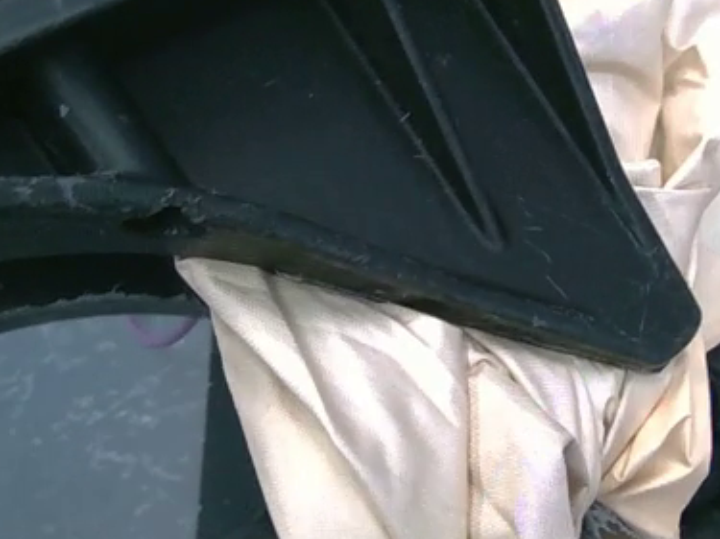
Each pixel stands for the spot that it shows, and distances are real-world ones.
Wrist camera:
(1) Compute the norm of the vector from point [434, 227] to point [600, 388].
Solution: 0.033m.
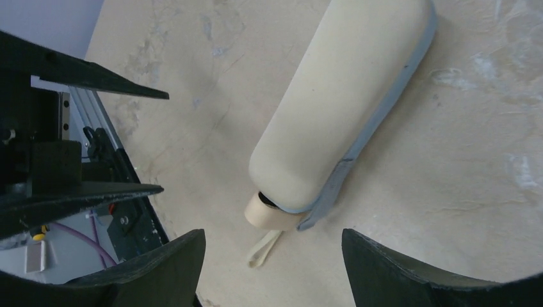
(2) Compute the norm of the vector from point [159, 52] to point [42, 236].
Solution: 0.582m.
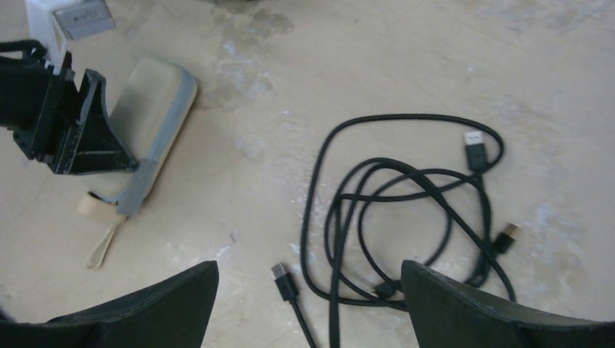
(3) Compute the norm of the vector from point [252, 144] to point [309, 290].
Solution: 0.184m.
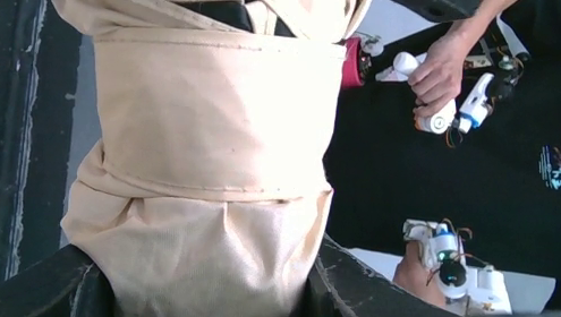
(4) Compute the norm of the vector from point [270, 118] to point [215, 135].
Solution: 0.010m.
